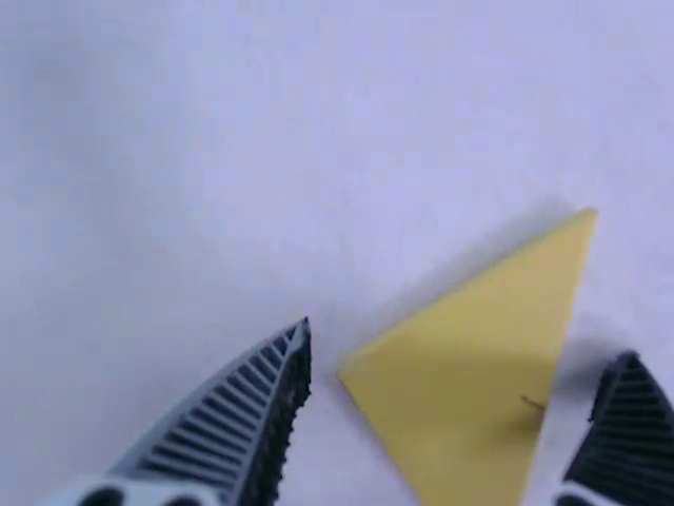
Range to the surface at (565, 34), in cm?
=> I'd say 10.8 cm.
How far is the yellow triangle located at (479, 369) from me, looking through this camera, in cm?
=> Its depth is about 11.9 cm.
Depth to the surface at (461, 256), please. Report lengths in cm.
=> It's about 12.2 cm away.
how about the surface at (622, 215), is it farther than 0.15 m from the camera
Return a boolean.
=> false
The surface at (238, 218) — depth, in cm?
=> Approximately 13.3 cm.
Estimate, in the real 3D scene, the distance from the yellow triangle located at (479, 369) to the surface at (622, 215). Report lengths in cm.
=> roughly 5.0 cm
